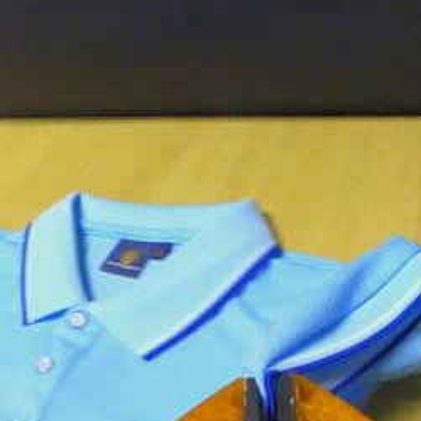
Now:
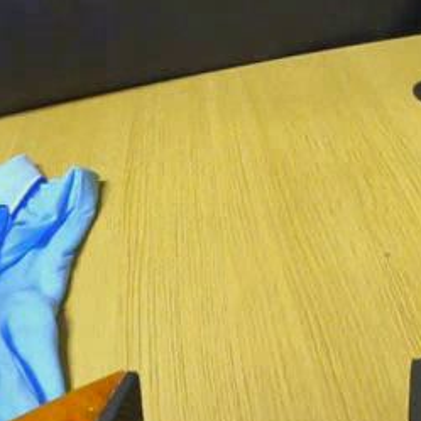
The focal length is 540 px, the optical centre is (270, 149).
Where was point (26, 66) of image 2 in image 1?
[275, 53]
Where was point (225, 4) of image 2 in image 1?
out of view
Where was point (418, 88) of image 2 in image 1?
out of view
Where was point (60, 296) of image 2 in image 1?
out of view
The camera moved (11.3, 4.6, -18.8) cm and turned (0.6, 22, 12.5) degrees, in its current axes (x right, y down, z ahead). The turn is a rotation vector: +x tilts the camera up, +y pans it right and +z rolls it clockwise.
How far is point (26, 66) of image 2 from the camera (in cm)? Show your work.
In image 1: (275, 53)
Lens distortion: too large to triangulate
Depth: about 56.2 cm
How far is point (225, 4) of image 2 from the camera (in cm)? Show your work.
In image 1: out of view, so can't triangulate
Depth: about 56.7 cm
